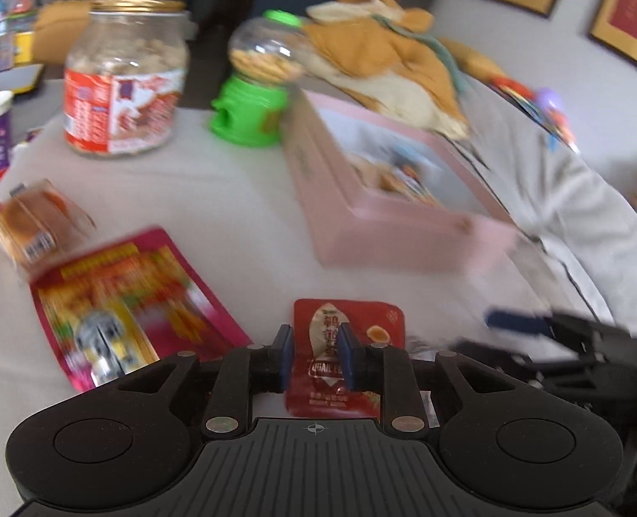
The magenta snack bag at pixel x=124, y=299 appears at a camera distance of 13.5 cm.
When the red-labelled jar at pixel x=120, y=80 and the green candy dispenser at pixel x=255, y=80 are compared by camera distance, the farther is the green candy dispenser.
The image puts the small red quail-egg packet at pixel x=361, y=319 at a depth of 14.6 cm.
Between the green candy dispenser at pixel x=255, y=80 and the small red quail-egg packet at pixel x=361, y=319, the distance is 25.9 cm.
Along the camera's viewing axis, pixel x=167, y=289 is 15.5 cm out.
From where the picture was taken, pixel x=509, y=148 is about 89.6 cm away.
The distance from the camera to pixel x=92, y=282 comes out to 13.7 cm.
